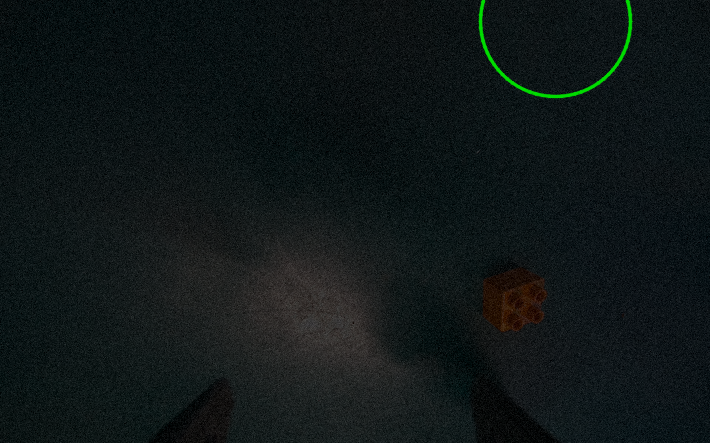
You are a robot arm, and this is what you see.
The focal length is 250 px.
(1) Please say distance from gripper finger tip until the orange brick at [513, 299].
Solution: 4.8 inches.
